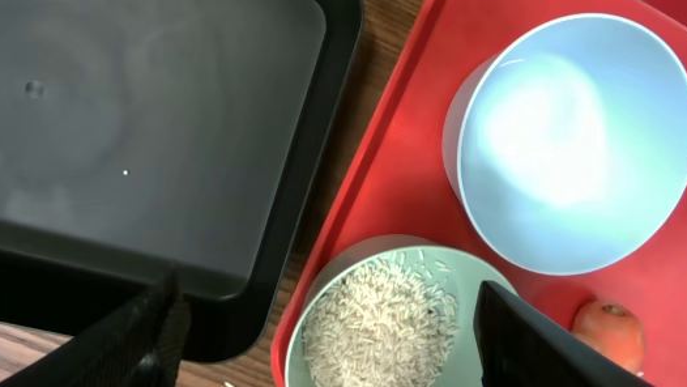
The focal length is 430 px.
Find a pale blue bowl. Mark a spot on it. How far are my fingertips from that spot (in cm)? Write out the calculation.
Where the fingertips would meet: pixel (327, 303), depth ≈ 9.5 cm
Pale blue bowl: pixel (579, 139), depth ≈ 24.0 cm
Forward = object depth - fingertip depth = 24.0 - 9.5 = 14.5 cm
Right of the fingertips ≈ 14.2 cm
Down from the fingertips ≈ -4.2 cm
Straight-line distance = sqrt(forward^2 + right^2 + down^2) = sqrt(14.5^2 + 14.2^2 + (-4.2)^2) = 20.7 cm
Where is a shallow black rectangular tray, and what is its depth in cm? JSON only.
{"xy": [110, 88], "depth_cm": 20.6}
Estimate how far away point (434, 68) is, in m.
0.225
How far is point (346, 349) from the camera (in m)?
0.228
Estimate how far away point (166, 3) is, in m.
0.203
